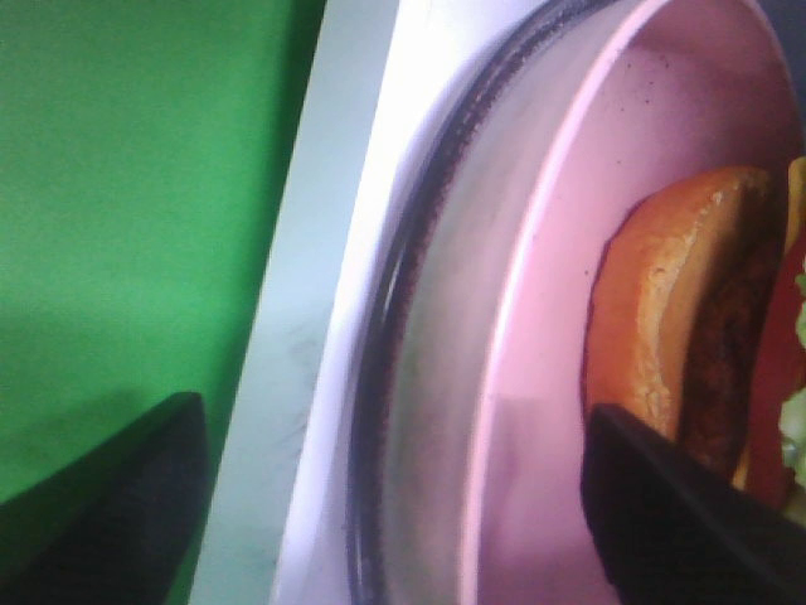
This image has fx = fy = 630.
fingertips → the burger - 7.8 cm.
